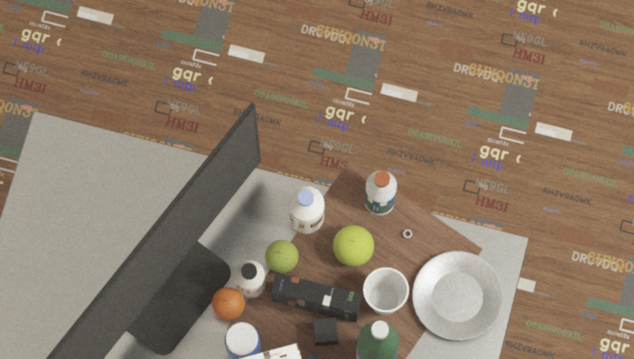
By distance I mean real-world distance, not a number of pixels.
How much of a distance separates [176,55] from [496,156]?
77.4 cm

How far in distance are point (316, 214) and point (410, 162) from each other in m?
0.856

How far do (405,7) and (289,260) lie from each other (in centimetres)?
107.5

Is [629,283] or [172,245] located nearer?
[172,245]

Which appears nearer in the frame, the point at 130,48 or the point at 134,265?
the point at 134,265

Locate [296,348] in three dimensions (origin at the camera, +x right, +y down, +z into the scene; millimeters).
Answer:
(-37, 305, 3756)

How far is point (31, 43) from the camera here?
4811mm

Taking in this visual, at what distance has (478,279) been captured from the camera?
3984 mm

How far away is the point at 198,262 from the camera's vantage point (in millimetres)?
3990

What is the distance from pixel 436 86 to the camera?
15.687 feet

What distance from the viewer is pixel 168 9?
483.1 centimetres

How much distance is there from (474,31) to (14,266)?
135.0cm

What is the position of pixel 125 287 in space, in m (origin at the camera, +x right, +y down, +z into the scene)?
(-0.336, 0.189, 3.643)

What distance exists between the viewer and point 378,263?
13.119 ft

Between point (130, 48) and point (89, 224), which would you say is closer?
point (89, 224)

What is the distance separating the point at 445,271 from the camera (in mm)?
3988

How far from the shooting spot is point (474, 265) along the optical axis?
398.5 centimetres

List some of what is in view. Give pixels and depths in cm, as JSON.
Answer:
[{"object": "box", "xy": [316, 297], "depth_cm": 388.7}, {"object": "cup", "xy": [386, 290], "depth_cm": 398.1}]
